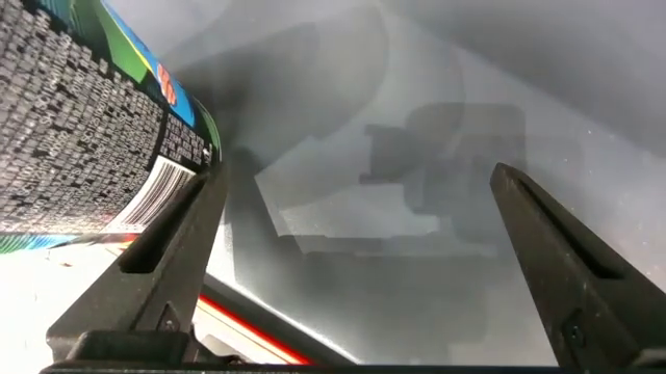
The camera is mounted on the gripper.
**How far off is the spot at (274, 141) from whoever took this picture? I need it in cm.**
14.0 centimetres, roughly.

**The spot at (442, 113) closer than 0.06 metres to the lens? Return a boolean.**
False

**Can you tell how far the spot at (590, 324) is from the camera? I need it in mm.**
Its depth is about 72 millimetres.

